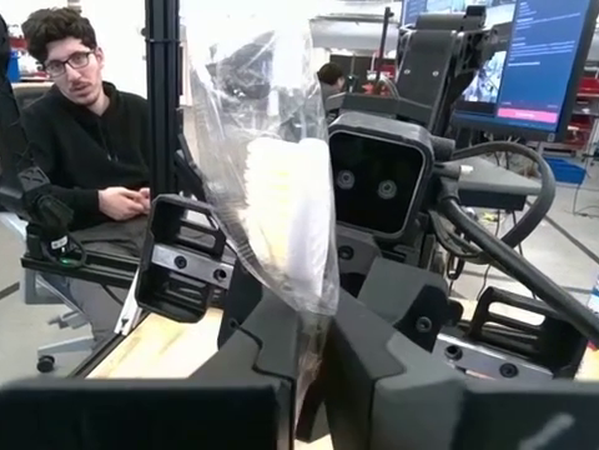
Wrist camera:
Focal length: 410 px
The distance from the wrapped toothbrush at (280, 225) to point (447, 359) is 11 centimetres.
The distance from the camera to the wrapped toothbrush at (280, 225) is 9 centimetres.
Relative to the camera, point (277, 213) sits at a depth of 9 centimetres.
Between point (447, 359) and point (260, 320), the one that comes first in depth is point (260, 320).
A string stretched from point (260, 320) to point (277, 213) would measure 2 centimetres.
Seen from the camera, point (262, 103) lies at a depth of 9 centimetres.
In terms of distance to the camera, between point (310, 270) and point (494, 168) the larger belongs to point (494, 168).
